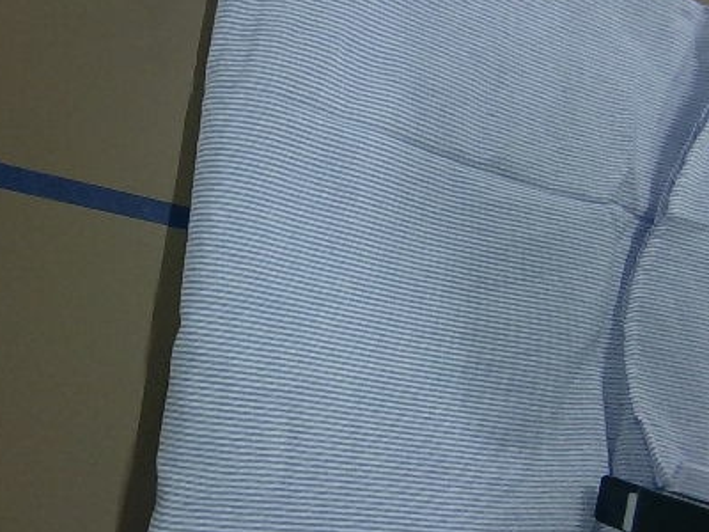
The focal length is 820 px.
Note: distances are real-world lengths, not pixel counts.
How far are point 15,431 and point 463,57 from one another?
276 millimetres

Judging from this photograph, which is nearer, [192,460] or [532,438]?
[192,460]

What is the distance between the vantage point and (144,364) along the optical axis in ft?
1.101

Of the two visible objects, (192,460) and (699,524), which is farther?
(699,524)

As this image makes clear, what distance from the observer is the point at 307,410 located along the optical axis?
1.180ft

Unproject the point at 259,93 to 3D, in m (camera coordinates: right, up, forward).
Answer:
(-0.042, 0.077, 0.363)

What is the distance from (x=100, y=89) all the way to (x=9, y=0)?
0.162 feet

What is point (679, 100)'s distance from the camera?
1.583 feet

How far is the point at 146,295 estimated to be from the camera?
0.338 metres

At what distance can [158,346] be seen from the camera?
1.113 ft

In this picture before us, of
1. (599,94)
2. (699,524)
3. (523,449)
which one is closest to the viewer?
(699,524)

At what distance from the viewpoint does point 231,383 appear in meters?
0.340

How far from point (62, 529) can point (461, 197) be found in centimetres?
23.6

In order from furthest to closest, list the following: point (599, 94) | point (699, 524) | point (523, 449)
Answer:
point (599, 94) > point (523, 449) > point (699, 524)

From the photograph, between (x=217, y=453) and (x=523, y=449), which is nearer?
(x=217, y=453)

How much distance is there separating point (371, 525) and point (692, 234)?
0.787ft

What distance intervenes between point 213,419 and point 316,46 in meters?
0.175

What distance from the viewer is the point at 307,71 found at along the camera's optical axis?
37.7 centimetres

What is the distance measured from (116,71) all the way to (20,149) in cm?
5.3

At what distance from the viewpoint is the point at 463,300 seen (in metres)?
0.406

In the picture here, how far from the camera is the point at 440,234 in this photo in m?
0.405

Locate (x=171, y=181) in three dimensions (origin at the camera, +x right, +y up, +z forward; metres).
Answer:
(-0.078, 0.036, 0.347)

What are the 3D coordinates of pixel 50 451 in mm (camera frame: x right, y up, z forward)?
(-118, -72, 313)
